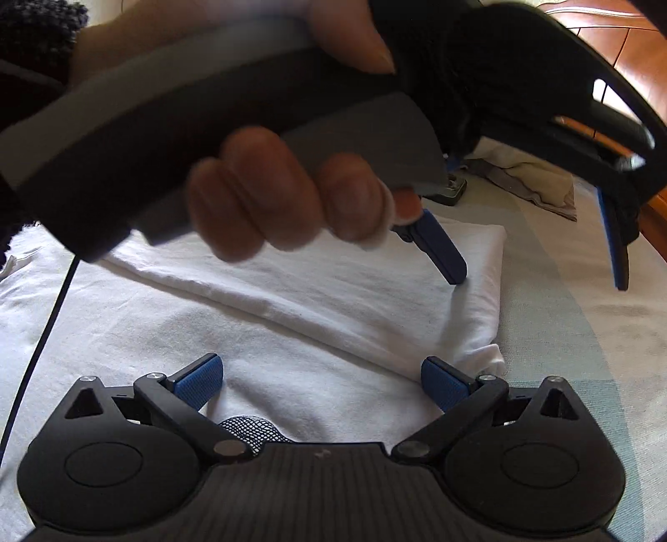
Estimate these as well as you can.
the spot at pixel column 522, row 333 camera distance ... 19 centimetres
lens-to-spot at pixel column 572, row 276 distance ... 22 centimetres
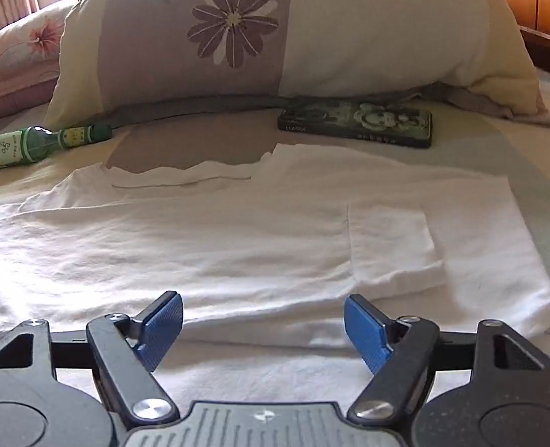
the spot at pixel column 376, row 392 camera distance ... 7 centimetres
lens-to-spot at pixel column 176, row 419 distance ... 6 centimetres
